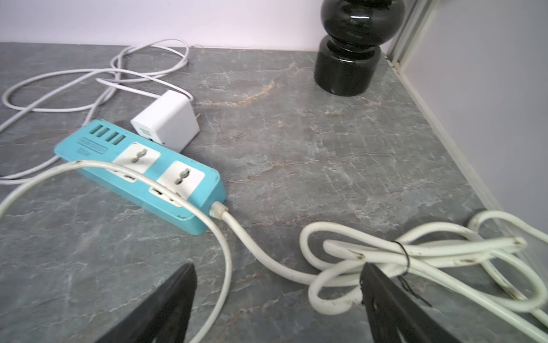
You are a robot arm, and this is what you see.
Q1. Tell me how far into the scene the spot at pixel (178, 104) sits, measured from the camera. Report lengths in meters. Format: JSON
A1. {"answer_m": 0.199}

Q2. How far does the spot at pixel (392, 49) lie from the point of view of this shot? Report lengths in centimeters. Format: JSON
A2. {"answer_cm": 35.0}

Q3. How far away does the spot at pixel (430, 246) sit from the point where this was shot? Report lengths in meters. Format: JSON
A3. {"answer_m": 0.152}

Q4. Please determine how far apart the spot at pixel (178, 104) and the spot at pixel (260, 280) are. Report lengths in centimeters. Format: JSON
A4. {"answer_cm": 17.5}

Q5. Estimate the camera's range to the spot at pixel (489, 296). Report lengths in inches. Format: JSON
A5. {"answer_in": 5.5}

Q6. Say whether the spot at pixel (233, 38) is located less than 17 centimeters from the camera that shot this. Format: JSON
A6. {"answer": false}

